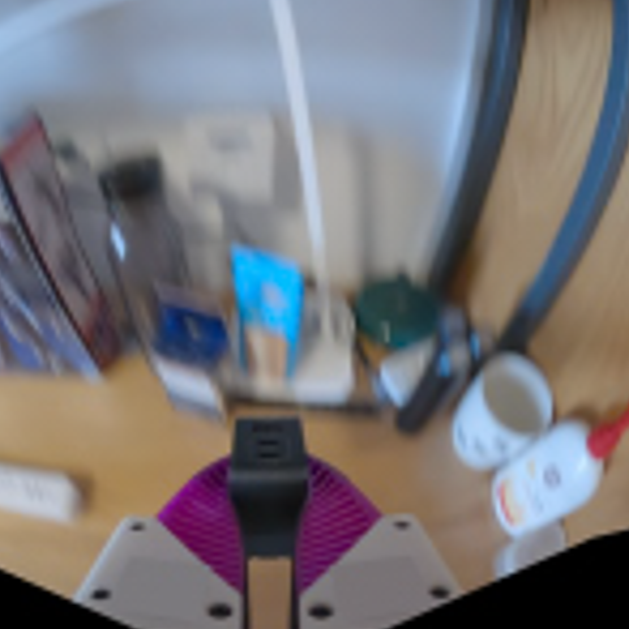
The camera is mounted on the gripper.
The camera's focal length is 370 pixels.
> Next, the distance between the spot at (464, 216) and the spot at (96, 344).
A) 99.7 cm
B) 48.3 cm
B
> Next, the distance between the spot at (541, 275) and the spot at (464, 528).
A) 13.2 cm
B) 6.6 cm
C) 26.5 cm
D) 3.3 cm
C
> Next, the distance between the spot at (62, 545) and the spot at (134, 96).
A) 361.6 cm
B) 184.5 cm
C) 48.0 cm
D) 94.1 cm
C
